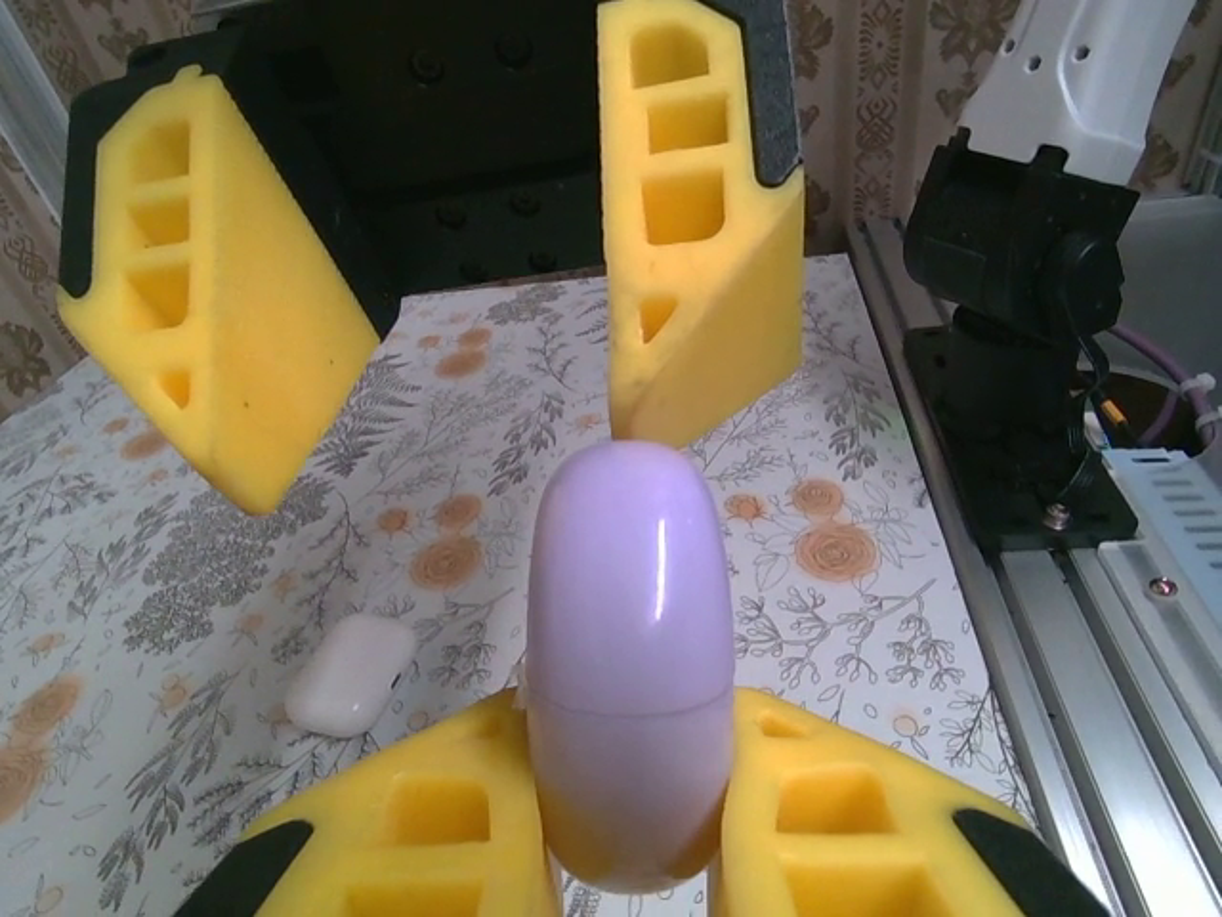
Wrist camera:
For the small white case at column 340, row 692, the width is 5.6 centimetres.
The camera is separated from the lilac charging case at column 631, row 619 by 6.5 centimetres.
The z-distance from the camera to the small white case at column 340, row 692 is 31.7 centimetres.
